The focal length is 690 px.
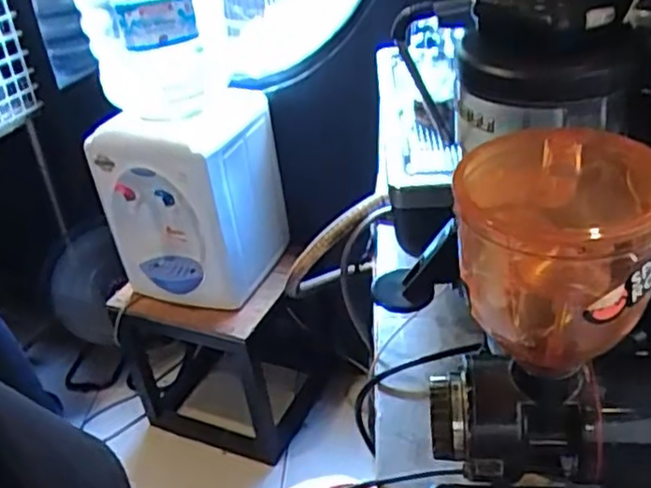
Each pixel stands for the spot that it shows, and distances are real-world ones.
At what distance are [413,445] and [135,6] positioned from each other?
921 millimetres

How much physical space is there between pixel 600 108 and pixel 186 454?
5.342ft

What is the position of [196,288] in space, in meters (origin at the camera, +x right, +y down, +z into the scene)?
(-0.293, 0.101, 1.563)

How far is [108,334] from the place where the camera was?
1835 mm

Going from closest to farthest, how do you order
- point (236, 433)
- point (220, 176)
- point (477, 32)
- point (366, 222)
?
1. point (477, 32)
2. point (366, 222)
3. point (220, 176)
4. point (236, 433)

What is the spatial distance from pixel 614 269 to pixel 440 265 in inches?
10.18

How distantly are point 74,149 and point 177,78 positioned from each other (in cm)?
58.9

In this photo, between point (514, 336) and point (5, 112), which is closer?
point (514, 336)

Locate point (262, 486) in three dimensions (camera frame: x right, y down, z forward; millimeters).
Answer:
(-160, 617, 1745)

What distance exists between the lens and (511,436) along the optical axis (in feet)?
1.38

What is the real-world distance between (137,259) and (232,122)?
0.38m

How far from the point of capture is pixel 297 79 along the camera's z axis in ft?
4.92

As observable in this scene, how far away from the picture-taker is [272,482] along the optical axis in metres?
1.76

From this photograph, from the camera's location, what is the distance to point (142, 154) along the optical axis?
1362 mm

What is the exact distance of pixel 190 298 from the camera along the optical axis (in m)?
1.58

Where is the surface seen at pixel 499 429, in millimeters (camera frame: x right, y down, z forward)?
(107, 113, 419)

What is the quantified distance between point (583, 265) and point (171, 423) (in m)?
1.70

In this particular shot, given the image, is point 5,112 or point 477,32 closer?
point 477,32

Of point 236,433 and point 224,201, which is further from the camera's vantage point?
point 236,433

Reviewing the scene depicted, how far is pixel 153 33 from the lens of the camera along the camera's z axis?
1.21 meters

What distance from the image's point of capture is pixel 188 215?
1419mm

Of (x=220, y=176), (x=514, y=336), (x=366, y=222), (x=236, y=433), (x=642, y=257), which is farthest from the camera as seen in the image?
(x=236, y=433)

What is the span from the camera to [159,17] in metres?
1.20
